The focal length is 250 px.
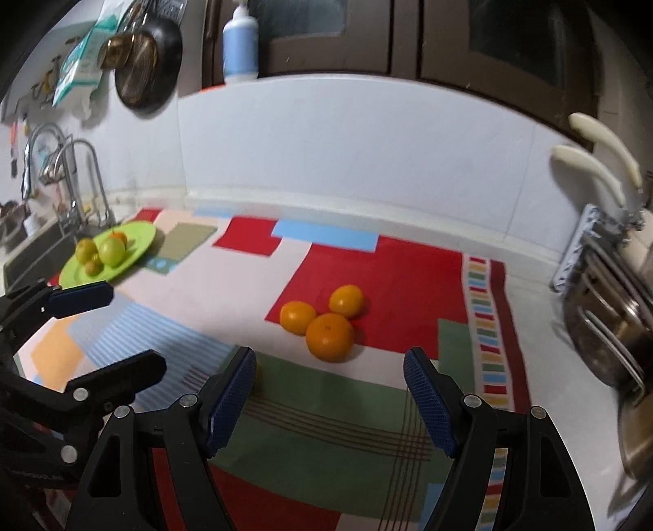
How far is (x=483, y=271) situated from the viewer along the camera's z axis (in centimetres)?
30.9

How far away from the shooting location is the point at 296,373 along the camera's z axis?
0.204 m

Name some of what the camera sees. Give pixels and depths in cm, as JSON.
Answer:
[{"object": "patterned cloth", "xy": [400, 277], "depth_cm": 30.5}]

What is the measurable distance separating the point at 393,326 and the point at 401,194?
0.658 feet

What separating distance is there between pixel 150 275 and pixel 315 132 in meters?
0.314

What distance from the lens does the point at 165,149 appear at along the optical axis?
38.6 centimetres

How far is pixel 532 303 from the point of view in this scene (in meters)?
0.284

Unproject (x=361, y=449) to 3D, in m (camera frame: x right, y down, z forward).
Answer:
(0.023, 0.122, 0.152)

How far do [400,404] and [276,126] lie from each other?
388mm

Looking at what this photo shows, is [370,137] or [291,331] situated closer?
[291,331]

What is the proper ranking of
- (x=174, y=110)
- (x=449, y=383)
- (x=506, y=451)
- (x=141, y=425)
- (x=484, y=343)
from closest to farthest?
(x=141, y=425) → (x=449, y=383) → (x=506, y=451) → (x=484, y=343) → (x=174, y=110)

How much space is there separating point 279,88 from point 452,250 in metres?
0.350

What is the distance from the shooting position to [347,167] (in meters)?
0.339

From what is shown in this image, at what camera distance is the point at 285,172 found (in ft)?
1.208

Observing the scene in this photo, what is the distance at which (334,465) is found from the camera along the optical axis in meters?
0.142

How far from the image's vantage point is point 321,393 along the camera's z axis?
0.621 ft

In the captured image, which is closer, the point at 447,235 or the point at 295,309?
the point at 295,309

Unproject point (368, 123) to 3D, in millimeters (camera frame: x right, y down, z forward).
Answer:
(52, -214, 291)
